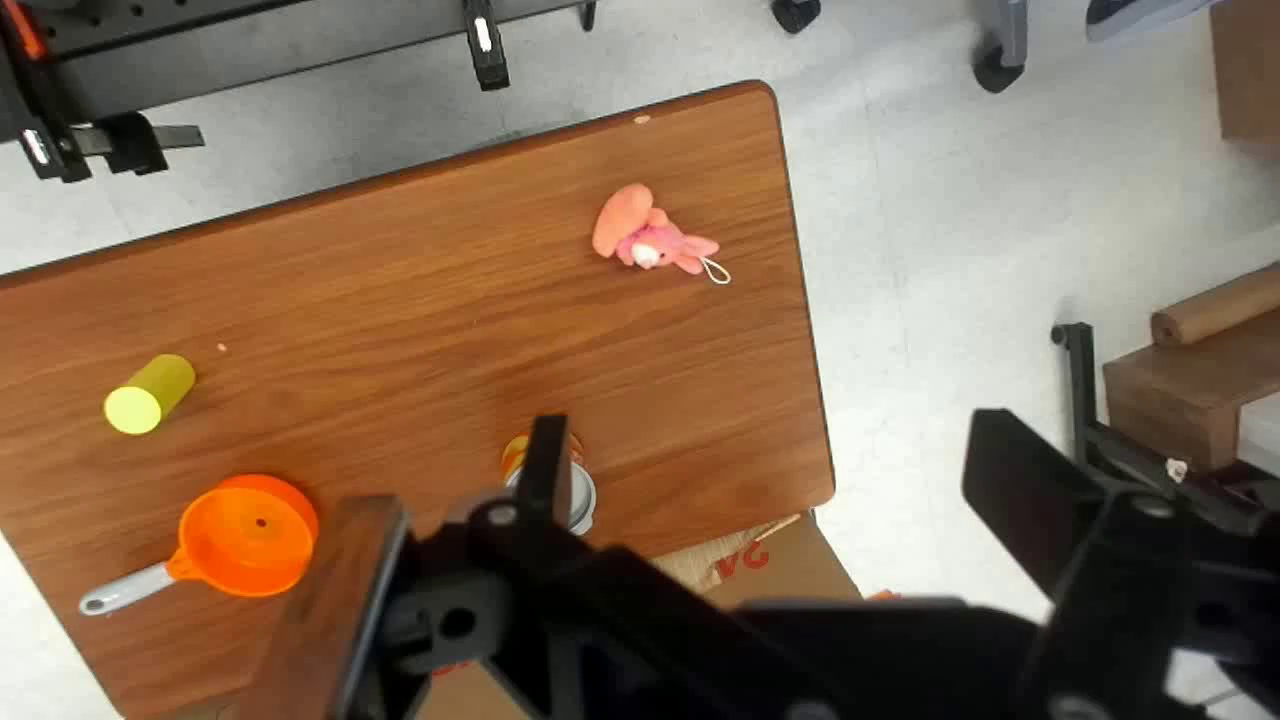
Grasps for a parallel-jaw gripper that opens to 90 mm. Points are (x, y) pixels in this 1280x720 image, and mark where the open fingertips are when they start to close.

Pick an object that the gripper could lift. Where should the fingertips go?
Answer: [[121, 363], [188, 419]]

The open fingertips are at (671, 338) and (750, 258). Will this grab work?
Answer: No

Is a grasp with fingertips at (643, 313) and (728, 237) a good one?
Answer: No

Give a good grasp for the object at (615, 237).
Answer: [[612, 286], [691, 200]]

